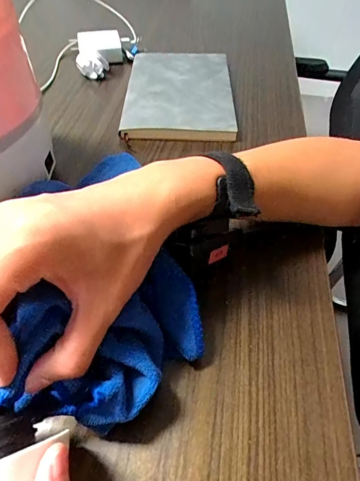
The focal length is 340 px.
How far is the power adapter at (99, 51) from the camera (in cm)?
54.1
